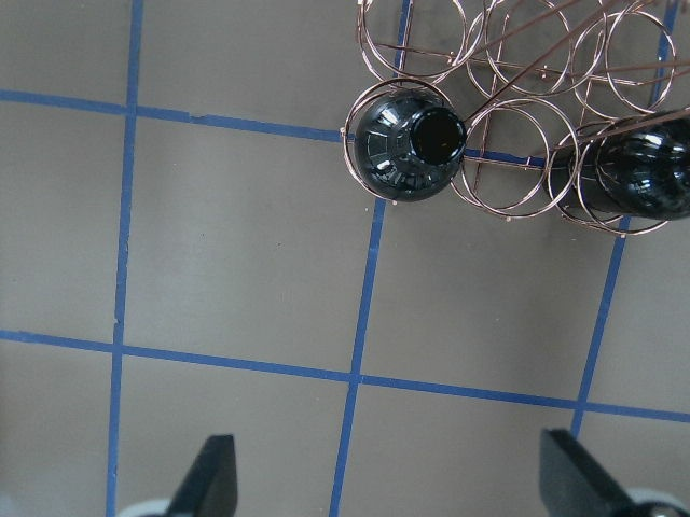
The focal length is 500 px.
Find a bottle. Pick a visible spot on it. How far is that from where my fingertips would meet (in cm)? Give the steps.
Where the fingertips would meet: pixel (385, 442), depth ≈ 16.0 cm
Bottle: pixel (411, 137), depth ≈ 22.3 cm
Forward = object depth - fingertip depth = 22.3 - 16.0 = 6.3 cm
Right of the fingertips ≈ 1.6 cm
Down from the fingertips ≈ -11.3 cm
Total distance = √(forward² + right² + down²) = √(6.3² + 1.6² + (-11.3)²) = 13.0 cm
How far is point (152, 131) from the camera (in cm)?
47.1
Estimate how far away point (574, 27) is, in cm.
45.3
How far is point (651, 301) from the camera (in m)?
0.500
